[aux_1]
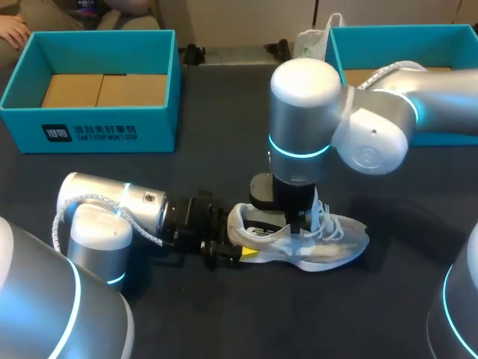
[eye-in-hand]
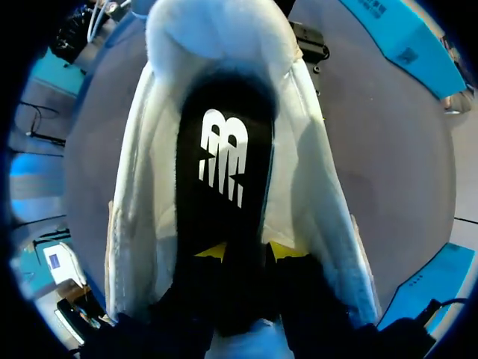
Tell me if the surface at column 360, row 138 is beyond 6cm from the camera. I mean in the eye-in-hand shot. yes
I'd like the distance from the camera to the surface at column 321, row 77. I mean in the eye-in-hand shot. 13.2cm
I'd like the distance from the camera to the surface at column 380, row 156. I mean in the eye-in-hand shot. 13.2cm
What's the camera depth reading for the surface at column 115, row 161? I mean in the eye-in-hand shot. 13.8cm
